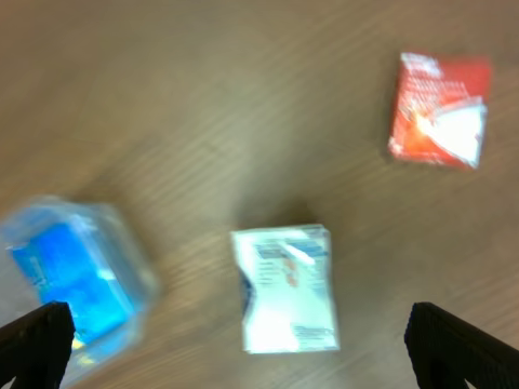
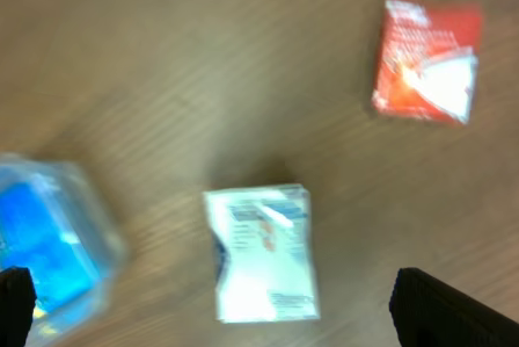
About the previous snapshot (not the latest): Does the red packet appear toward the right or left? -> right
